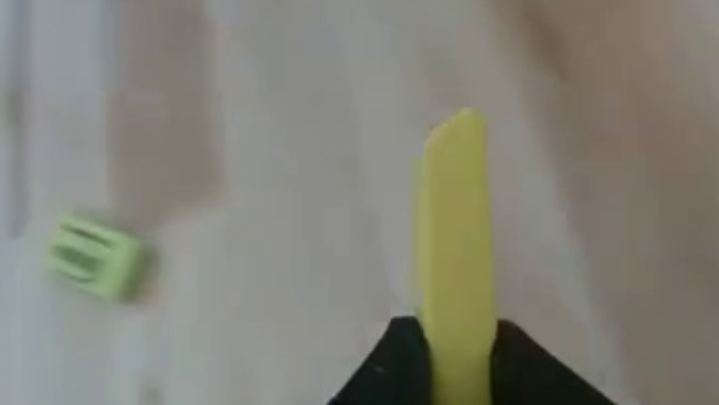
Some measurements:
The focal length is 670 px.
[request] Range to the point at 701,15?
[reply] 136 millimeters.
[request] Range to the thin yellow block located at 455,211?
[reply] 112 millimeters.
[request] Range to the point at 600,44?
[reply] 146 millimeters.
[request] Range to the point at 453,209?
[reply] 113 millimeters.
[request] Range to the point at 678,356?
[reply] 117 millimeters.
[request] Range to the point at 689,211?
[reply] 125 millimeters.
